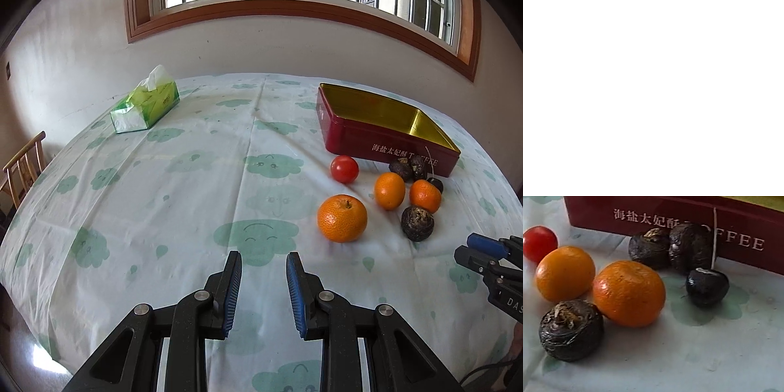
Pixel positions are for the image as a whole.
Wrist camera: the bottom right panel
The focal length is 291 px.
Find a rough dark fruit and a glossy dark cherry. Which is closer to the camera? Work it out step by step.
Rough dark fruit: at (570, 329), depth ≈ 15.0 cm
Glossy dark cherry: at (707, 288), depth ≈ 17.4 cm
Depths: 15.0 < 17.4
Closer to the camera: rough dark fruit
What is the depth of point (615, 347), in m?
0.170
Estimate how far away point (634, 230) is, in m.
0.232
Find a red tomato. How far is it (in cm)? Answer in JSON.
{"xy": [539, 243], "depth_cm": 20.8}
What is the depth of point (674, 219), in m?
0.209
